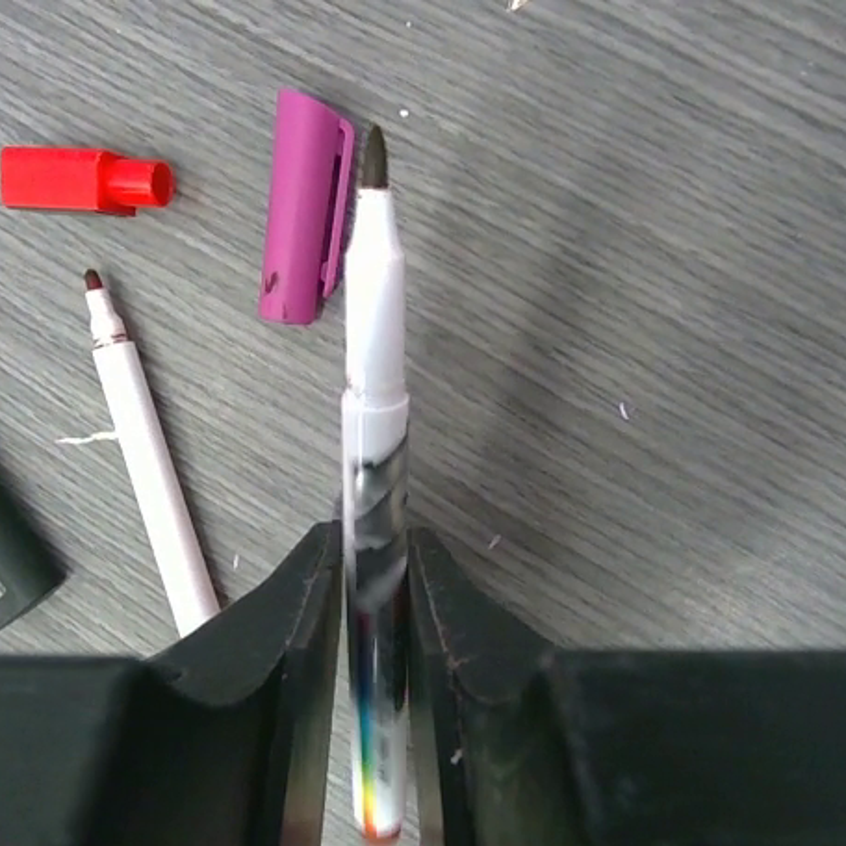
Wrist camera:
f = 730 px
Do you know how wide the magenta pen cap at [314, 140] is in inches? 0.5 inches
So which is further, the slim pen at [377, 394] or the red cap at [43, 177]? The red cap
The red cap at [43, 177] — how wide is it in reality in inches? 0.5 inches
